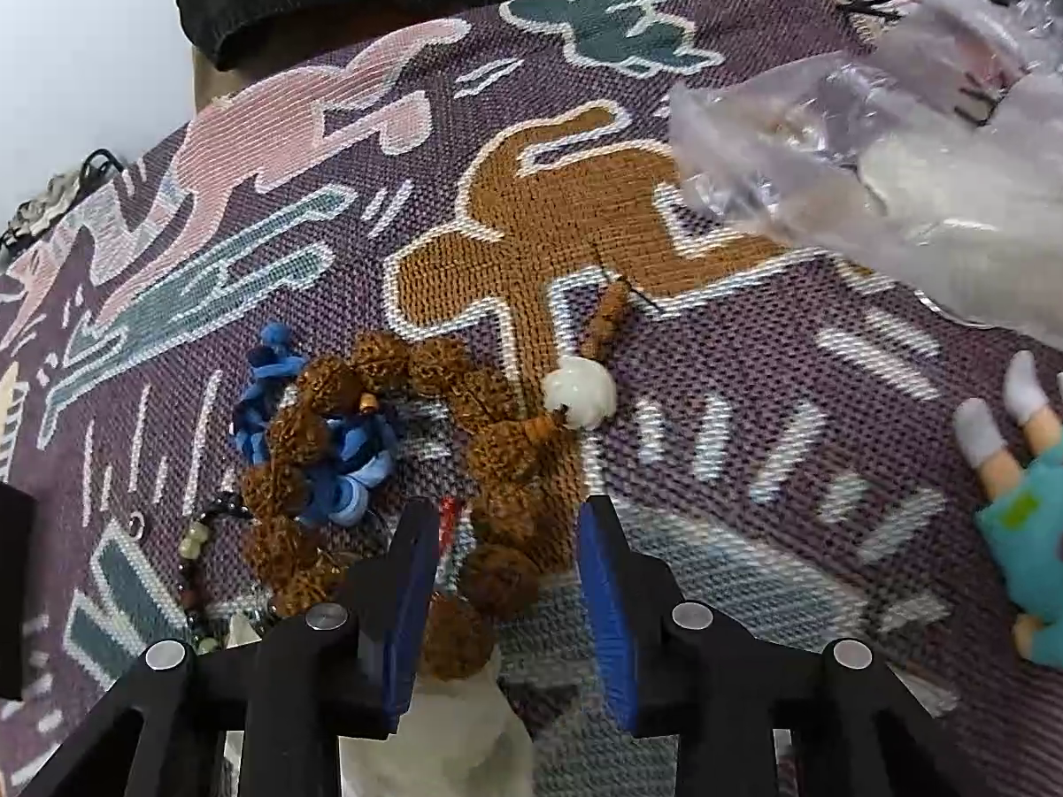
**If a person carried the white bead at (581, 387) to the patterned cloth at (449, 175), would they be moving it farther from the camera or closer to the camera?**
farther

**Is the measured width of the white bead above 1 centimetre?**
Yes.

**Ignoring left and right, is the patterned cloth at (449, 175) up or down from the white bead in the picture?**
up

